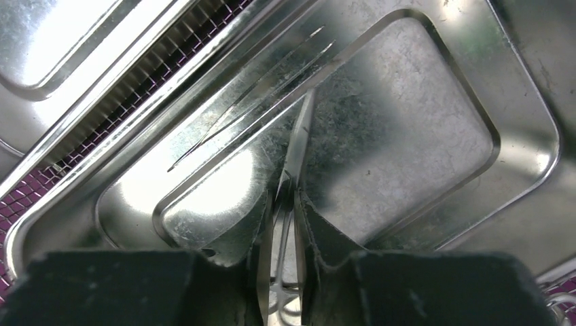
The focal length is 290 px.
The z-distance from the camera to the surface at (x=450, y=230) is 16.2 centimeters.
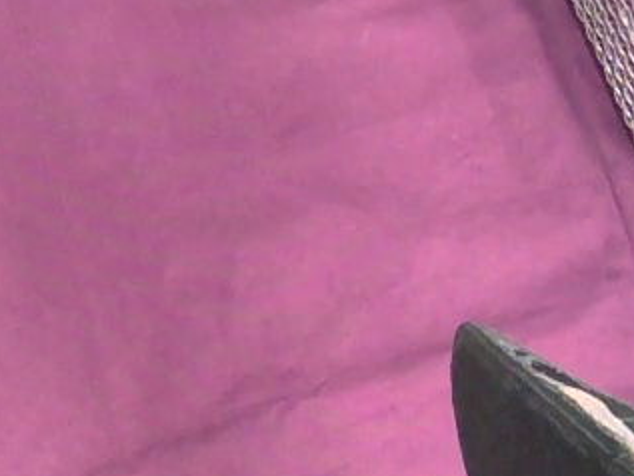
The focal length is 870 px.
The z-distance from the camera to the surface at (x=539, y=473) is 11.3 centimeters.
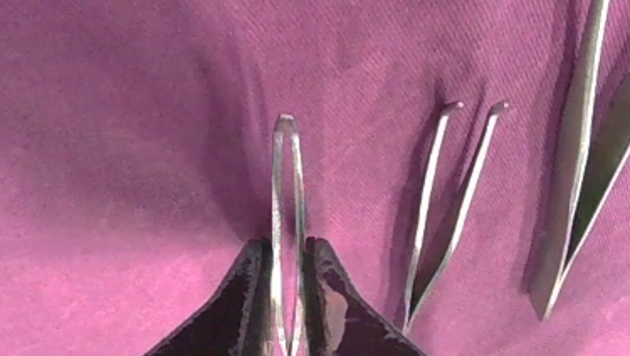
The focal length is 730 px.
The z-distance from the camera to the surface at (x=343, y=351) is 8.8 centimeters.
